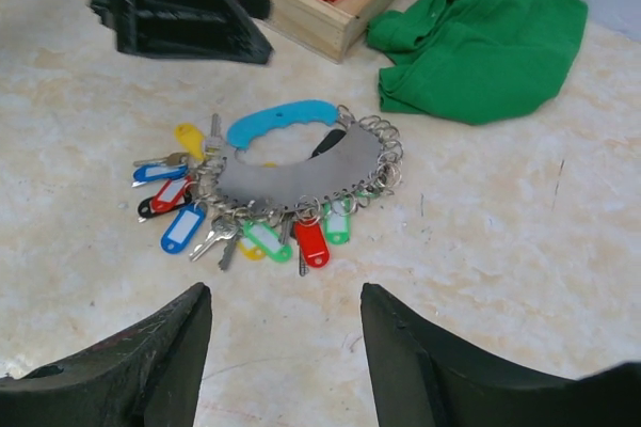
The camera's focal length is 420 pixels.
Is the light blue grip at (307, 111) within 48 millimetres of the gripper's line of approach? No
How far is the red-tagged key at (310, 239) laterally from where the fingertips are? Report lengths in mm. Right 14 millimetres
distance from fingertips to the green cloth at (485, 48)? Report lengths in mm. 414 millimetres
